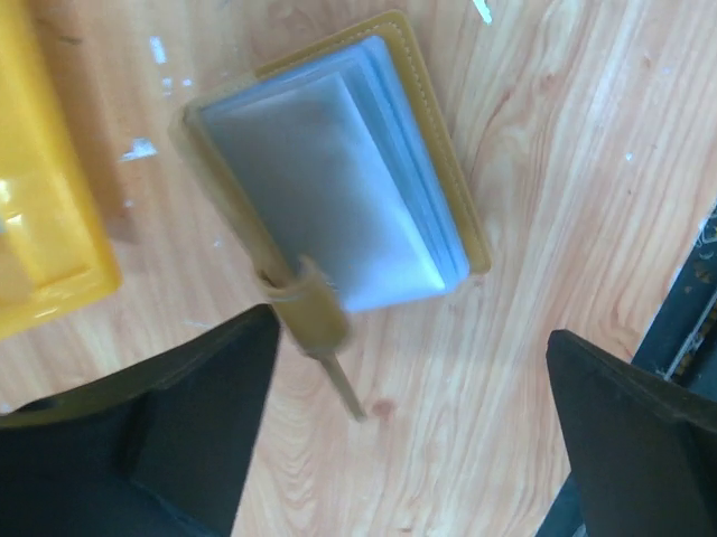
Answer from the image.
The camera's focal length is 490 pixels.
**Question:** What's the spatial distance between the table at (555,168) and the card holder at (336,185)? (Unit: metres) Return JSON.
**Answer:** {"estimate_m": 0.085}

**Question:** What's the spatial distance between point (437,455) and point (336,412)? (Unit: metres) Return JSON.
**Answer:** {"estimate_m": 0.067}

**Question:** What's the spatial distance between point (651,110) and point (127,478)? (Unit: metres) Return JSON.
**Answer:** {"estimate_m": 0.178}

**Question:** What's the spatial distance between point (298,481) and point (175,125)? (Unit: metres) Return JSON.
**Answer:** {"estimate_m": 0.238}

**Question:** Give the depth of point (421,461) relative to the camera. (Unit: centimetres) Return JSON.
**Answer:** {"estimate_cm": 29.0}

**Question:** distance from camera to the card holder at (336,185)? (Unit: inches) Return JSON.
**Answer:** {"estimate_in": 5.7}

